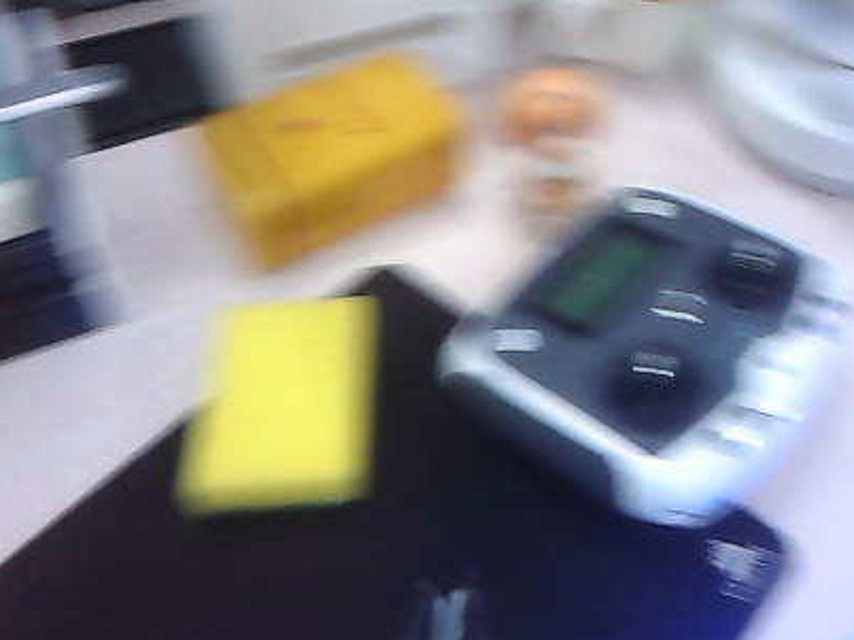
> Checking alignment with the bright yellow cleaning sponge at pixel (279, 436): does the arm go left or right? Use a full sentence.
Relative to the end effector, the bright yellow cleaning sponge at pixel (279, 436) falls on the left.
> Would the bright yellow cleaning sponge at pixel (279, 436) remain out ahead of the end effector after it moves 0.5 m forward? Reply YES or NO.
NO
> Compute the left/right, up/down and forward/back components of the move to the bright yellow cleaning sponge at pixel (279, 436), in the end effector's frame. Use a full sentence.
It's 0.112 m left, 0.217 m down and 0.269 m forward in the gripper's frame.
